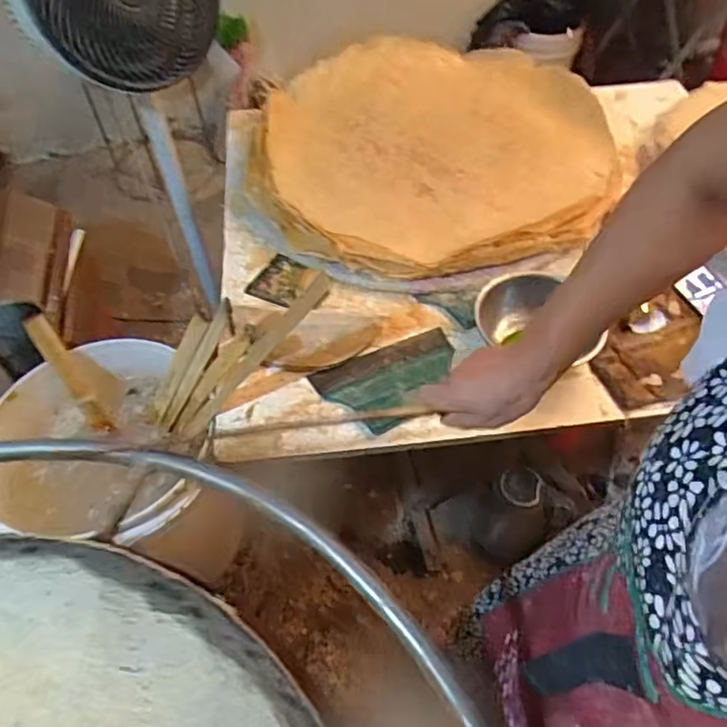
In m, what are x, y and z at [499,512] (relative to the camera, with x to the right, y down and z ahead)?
(0.302, 0.330, 1.353)

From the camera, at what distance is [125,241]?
2.020 meters

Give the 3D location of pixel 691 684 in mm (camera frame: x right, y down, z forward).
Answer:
(112, 110, 209)

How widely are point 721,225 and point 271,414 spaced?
0.532 metres

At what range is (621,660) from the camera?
1.281 feet

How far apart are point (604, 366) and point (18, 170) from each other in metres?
2.297

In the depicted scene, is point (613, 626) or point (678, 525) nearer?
point (678, 525)

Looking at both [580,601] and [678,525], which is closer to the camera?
[678,525]

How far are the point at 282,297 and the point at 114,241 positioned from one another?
1.343m

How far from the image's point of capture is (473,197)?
0.972 m

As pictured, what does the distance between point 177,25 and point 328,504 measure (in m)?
0.998

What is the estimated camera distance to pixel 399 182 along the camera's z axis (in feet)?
3.274

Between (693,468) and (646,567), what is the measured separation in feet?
0.164

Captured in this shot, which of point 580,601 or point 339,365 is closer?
point 580,601

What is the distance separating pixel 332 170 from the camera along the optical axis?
99.2cm

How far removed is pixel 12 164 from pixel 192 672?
2.374 m

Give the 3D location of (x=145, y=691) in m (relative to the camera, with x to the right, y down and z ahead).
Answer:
(-0.146, 0.219, 0.424)

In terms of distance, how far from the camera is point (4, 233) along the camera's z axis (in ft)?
4.002

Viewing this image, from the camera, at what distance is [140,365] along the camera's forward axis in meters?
0.874

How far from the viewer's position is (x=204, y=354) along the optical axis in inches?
31.19

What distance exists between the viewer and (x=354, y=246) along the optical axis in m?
0.899

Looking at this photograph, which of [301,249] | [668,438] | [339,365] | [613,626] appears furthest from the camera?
[301,249]

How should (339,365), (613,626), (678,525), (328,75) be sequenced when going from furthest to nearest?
1. (328,75)
2. (339,365)
3. (613,626)
4. (678,525)
